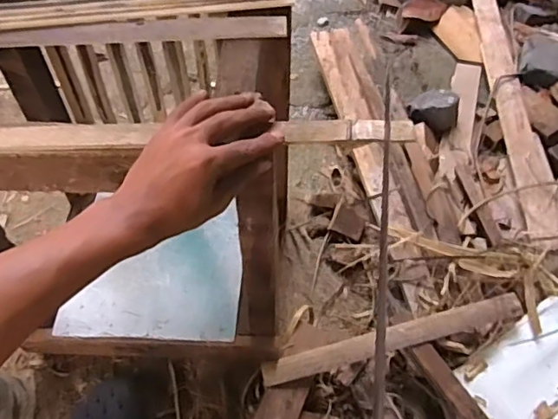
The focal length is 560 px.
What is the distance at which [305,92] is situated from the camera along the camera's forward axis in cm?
136.6

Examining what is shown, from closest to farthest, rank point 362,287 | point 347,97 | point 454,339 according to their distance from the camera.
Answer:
point 454,339 → point 362,287 → point 347,97

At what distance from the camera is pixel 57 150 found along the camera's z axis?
19.50 inches

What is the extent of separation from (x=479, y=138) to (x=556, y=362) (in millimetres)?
530

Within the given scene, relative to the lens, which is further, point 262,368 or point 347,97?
point 347,97

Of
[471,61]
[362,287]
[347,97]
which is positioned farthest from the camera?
[471,61]

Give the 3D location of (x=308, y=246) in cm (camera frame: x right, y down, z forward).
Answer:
(5.7, 7.1, 107.1)

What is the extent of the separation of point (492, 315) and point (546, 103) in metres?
0.562

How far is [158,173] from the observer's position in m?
0.436

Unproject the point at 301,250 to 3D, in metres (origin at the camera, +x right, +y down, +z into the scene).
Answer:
(0.042, 0.079, 1.068)

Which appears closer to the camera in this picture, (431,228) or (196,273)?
(196,273)

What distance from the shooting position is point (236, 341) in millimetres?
859

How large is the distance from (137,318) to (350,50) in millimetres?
801

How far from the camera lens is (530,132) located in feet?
3.760

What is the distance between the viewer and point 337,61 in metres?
1.286

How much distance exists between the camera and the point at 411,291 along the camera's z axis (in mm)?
982

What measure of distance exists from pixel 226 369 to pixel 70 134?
55.9 centimetres

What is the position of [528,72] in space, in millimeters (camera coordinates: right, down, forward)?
(563, -309, 1256)

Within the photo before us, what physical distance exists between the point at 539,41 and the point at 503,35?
0.267 ft

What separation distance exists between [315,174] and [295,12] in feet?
1.901

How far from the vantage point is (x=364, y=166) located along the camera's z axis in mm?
1136

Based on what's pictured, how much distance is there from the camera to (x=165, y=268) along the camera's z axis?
93.1cm

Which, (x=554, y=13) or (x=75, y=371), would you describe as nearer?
(x=75, y=371)
